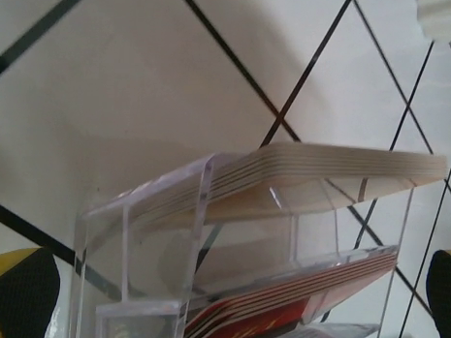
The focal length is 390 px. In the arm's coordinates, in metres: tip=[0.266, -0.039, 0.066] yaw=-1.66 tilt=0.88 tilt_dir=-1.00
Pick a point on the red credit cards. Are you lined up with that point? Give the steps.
Red credit cards: at (268, 310)
Going straight down, the gripper lands at: (130, 227)
Offset right in the image ≈ 0.007 m
Offset up in the image ≈ -0.012 m
Image right, in the arm's axes = (cos(yaw), sin(yaw)) = (cos(-1.66), sin(-1.66)) = (-0.089, -0.996)
Image up, in the arm's axes = (-sin(yaw), cos(yaw)) = (0.996, -0.089)
Move = offset right × image right + offset up × image up = 0.007 × (-0.089, -0.996) + (-0.012) × (0.996, -0.089) = (-0.013, -0.006) m
Goal = tip + move = (0.266, -0.039) + (-0.013, -0.006) = (0.253, -0.045) m
Length of the move = √((-0.013)² + (-0.006)²) = 0.014 m
Lined up (within 0.02 m)? 0.014 < 0.02, so yes
